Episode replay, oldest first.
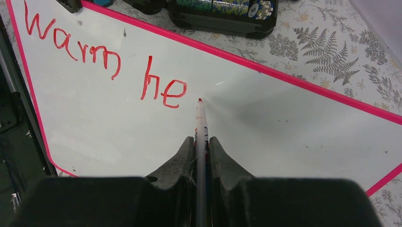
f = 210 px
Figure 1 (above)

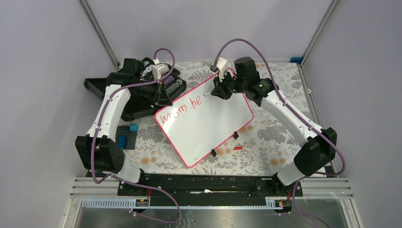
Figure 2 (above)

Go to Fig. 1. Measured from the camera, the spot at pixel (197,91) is 20.2 centimetres away.
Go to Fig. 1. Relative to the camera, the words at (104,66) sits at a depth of 22.1 centimetres.
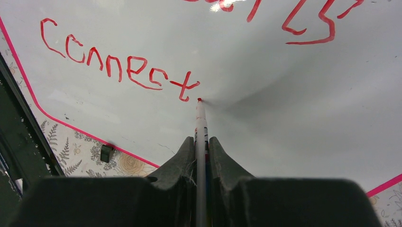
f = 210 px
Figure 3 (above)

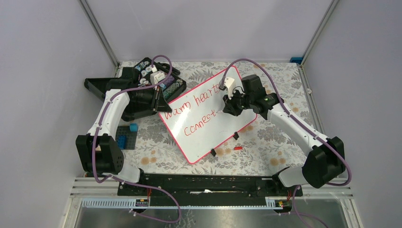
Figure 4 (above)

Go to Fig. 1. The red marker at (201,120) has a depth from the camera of 16.1 centimetres.
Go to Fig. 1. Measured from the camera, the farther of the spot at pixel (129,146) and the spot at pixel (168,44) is the spot at pixel (129,146).
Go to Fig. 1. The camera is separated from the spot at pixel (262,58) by 42.4 centimetres.
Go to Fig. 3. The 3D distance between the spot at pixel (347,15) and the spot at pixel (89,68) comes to 22.6 centimetres.
